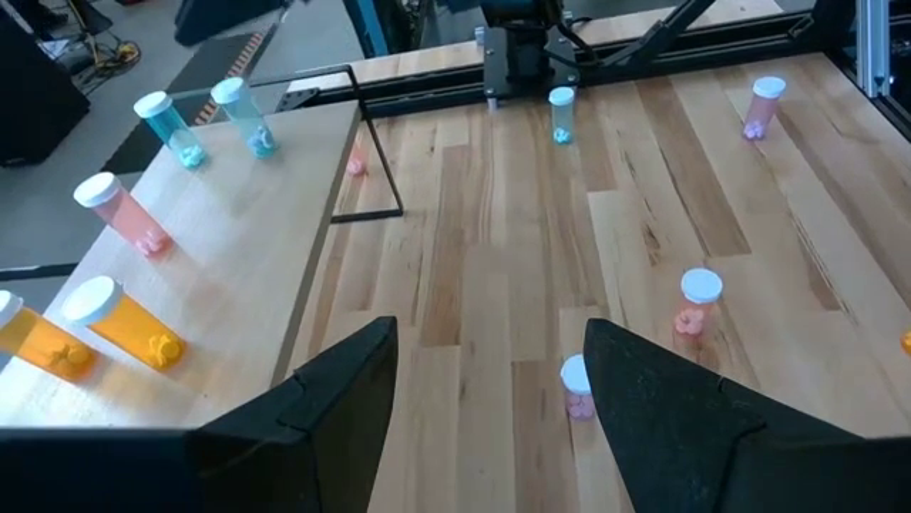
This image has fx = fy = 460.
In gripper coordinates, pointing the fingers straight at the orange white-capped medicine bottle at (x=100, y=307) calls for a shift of 0.188 m left and 0.043 m down.
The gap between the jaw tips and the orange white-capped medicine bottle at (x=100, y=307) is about 0.220 m.
